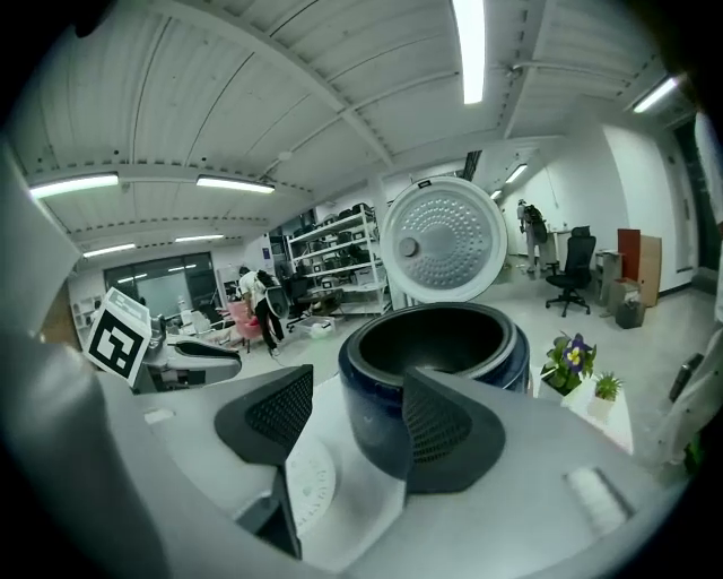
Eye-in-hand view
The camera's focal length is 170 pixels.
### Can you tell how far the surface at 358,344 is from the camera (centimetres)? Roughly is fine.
25 cm.

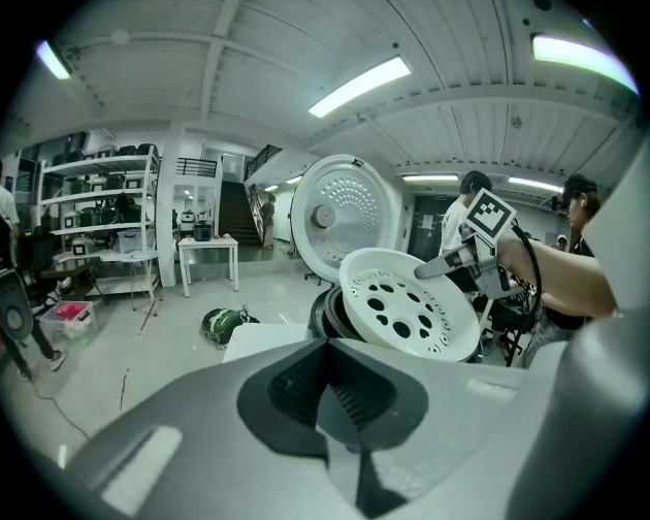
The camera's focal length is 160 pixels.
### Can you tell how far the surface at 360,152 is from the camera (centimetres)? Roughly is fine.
301 cm.

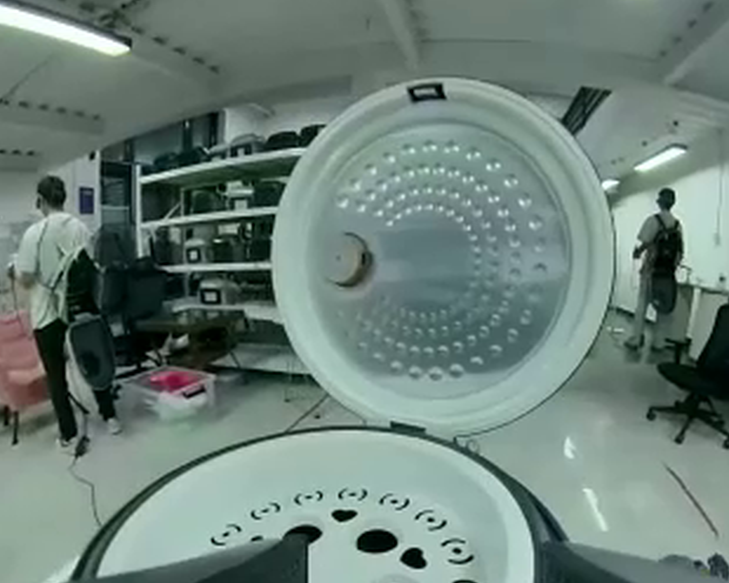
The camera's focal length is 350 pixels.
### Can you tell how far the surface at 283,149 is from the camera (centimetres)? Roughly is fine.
292 cm.

